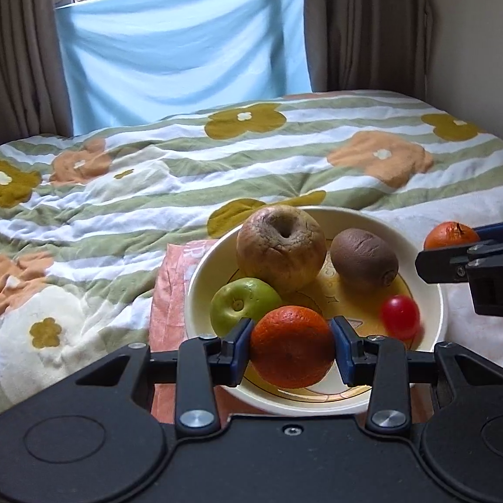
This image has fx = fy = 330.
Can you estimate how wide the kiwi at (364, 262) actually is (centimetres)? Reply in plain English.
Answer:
The breadth of the kiwi at (364, 262) is about 4.9cm.
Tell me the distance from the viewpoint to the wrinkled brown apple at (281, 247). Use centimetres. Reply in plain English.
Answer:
The z-distance from the camera to the wrinkled brown apple at (281, 247) is 23.3cm.
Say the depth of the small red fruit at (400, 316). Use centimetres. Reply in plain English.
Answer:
The small red fruit at (400, 316) has a depth from the camera of 22.4cm.
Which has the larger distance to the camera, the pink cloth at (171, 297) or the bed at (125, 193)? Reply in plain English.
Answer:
When the pink cloth at (171, 297) and the bed at (125, 193) are compared by camera distance, the farther is the bed.
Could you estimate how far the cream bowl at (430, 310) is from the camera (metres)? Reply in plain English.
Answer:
The estimated depth of the cream bowl at (430, 310) from the camera is 0.229m.
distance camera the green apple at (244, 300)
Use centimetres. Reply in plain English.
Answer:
The green apple at (244, 300) lies at roughly 21.1cm from the camera.
